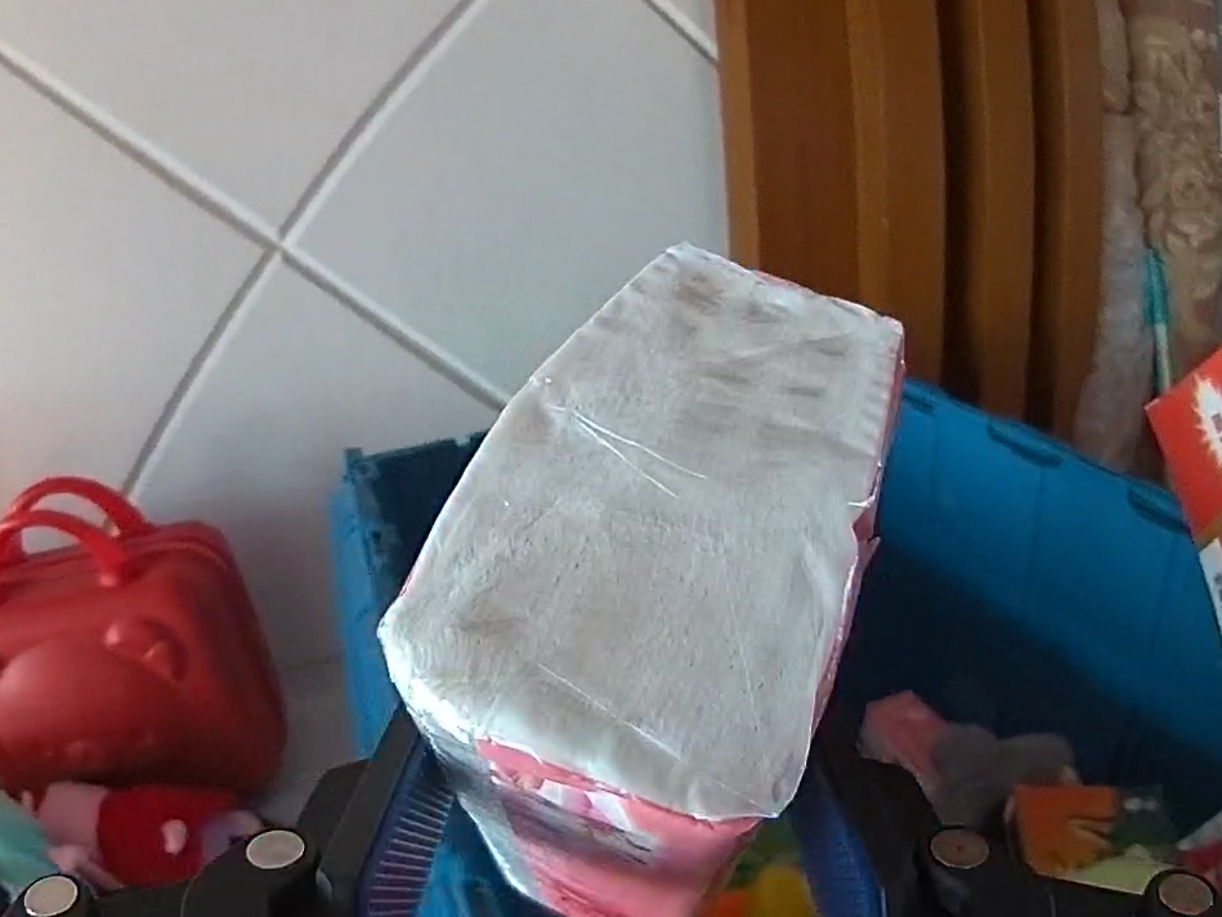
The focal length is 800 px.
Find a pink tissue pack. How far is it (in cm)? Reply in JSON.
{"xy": [617, 627], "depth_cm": 8.8}
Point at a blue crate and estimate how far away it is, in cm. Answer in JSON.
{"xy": [1032, 586], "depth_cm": 45.3}
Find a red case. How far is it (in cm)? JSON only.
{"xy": [116, 656], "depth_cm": 50.6}
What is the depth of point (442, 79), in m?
0.665
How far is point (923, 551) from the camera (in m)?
0.553
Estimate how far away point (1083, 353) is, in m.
0.875
